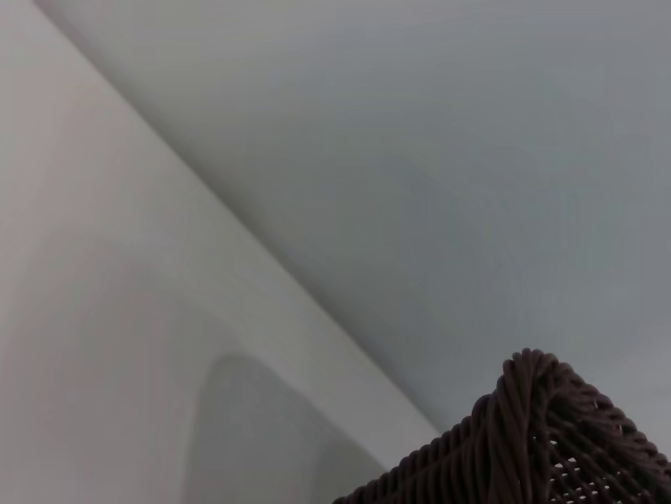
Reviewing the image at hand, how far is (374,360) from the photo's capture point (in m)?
0.453

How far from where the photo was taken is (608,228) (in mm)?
374

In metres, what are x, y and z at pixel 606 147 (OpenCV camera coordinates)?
(0.147, -0.057, 0.340)

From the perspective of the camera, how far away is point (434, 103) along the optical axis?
0.325 m

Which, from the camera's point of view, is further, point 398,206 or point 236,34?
point 398,206

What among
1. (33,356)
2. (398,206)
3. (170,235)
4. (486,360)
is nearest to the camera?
(33,356)

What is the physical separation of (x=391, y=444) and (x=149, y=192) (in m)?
0.223

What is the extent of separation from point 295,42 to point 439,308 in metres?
0.198

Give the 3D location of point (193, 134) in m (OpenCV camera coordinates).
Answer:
(-0.071, -0.063, 0.338)

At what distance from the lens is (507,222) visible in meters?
0.372

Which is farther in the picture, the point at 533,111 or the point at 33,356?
the point at 533,111

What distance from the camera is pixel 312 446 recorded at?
324 mm

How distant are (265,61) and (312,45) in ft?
0.079

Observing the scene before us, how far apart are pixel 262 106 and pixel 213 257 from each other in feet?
0.266

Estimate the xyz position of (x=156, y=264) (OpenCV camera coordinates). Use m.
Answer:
(-0.074, 0.004, 0.278)

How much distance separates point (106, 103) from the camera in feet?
0.979

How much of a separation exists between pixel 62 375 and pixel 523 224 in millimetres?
264

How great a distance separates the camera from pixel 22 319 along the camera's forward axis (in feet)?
0.686

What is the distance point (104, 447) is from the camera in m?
0.212

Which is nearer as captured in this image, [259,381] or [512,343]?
[259,381]

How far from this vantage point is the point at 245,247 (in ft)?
1.161

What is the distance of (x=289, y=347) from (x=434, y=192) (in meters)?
0.118

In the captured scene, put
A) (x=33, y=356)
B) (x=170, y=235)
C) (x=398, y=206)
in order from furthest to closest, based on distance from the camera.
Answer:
(x=398, y=206) > (x=170, y=235) > (x=33, y=356)
